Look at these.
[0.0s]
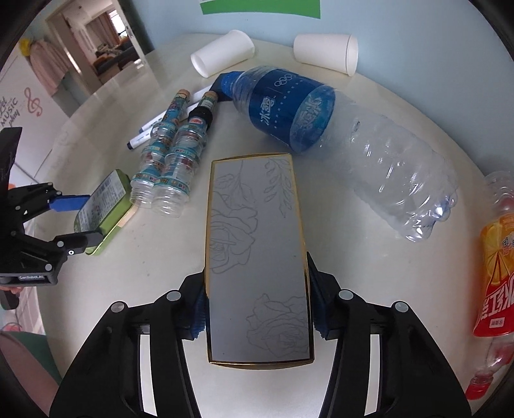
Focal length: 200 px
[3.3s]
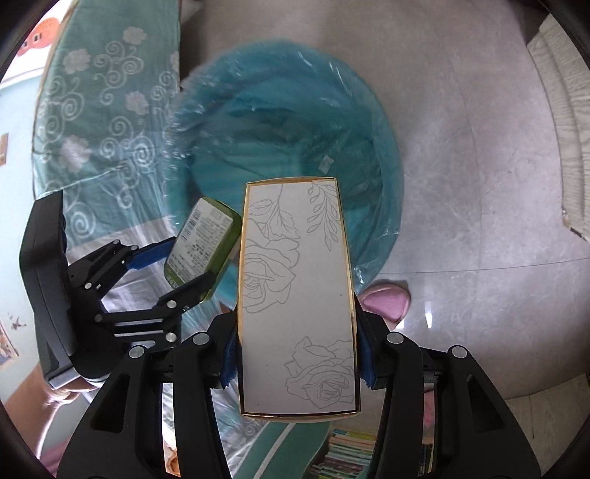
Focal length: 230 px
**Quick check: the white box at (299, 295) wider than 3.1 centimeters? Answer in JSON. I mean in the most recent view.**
{"value": true}

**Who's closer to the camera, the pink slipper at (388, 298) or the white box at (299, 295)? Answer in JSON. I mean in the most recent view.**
{"value": "white box"}

